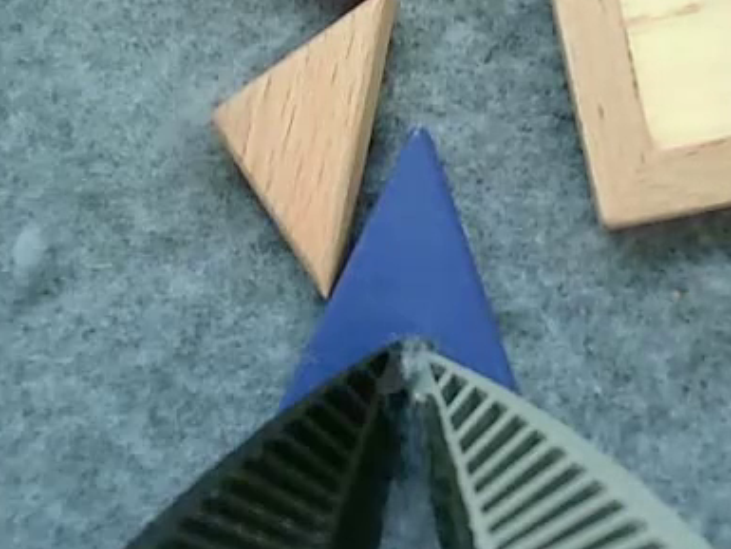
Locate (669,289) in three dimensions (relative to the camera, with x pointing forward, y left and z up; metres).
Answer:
(0.128, -0.046, -0.002)

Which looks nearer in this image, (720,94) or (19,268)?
(720,94)

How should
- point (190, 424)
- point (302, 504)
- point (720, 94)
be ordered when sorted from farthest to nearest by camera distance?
point (190, 424)
point (720, 94)
point (302, 504)

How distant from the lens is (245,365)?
0.144 meters

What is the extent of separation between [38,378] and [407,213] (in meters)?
0.069

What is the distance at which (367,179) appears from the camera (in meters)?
0.139

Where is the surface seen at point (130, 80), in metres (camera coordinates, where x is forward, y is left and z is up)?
(0.149, 0.039, 0.033)

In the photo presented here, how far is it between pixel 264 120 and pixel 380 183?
21 millimetres

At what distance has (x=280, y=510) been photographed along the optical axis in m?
0.096

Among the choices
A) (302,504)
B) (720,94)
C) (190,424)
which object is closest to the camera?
(302,504)

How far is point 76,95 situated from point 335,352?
0.211 ft

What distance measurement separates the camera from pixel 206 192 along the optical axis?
0.146 metres

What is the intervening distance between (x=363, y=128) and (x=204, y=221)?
32 mm

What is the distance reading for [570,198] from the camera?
131 mm

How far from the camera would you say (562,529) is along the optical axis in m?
0.088

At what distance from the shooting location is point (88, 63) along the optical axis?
0.151 meters

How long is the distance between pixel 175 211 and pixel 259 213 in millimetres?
14

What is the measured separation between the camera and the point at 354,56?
131mm

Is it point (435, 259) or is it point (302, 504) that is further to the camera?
point (435, 259)

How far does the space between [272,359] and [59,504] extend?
0.043 metres

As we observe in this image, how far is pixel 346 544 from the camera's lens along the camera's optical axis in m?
0.098

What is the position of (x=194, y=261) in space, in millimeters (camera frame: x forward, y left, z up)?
(146, 28, 2)
